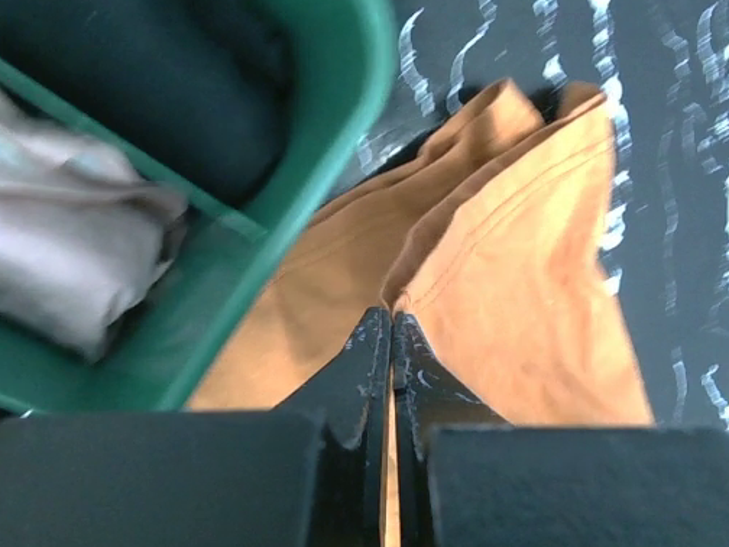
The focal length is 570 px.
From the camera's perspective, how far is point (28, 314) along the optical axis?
0.157 m

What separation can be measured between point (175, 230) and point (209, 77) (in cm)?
6.1

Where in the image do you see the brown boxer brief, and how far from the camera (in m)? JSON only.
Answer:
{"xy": [517, 275], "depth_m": 0.248}

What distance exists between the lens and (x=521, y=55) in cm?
24.4

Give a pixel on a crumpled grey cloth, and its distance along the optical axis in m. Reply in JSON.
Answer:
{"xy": [39, 245], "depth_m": 0.146}

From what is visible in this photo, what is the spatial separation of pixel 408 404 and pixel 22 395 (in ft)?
0.339

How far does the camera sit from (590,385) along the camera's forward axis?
0.930 ft

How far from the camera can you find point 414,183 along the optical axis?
0.732ft

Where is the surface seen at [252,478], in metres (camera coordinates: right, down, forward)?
(-0.006, 0.012, 0.034)

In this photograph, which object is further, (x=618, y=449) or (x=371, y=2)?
(x=371, y=2)

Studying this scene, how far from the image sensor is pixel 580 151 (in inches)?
9.41

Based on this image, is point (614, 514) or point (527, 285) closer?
point (614, 514)

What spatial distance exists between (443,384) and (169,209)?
0.384 feet

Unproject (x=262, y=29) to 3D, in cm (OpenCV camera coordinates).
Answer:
(-2.7, -6.5, 15.0)

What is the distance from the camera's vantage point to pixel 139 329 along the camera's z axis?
16.8 cm

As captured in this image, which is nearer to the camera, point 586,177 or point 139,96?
point 139,96

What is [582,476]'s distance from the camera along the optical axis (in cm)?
3.2

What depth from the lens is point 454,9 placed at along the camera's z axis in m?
0.227

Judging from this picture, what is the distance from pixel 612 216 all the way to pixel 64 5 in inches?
10.06
